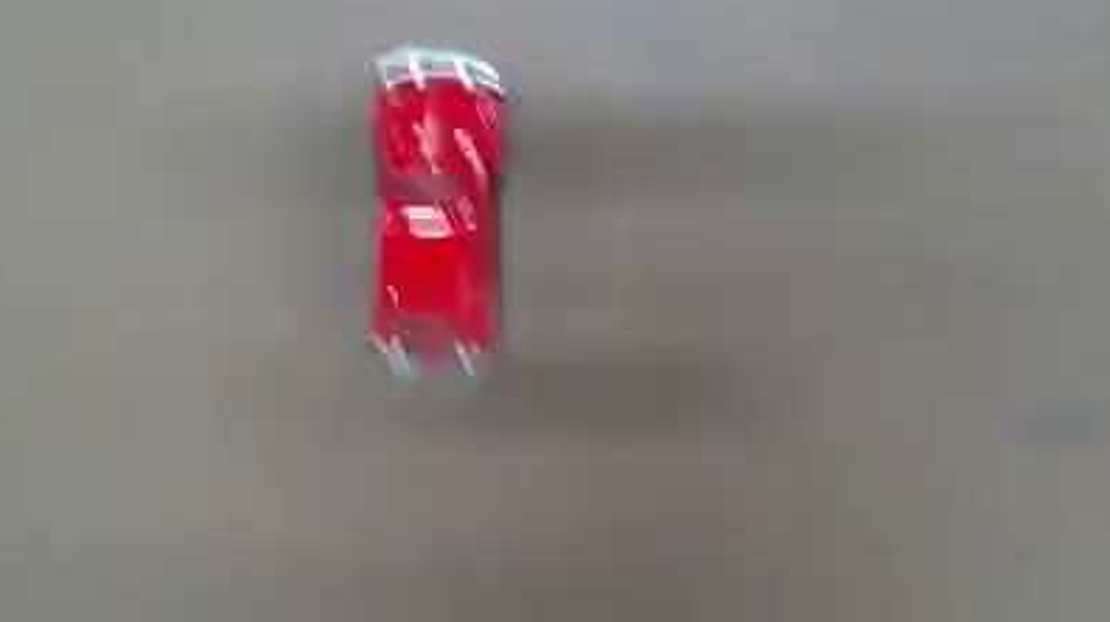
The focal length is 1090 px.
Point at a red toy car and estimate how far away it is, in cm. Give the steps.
Location: (438, 99)
Endpoints: (437, 49), (437, 368)
Span in the image = 368 − 49 = 319 px
Physical span ≈ 12.0 cm
Distance from the camera = focal length × physical span / span in the image = 1090 × 12.0 / 319 = 41.0 cm
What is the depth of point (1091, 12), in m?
0.377
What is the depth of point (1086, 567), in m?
0.444
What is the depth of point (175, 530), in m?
0.458
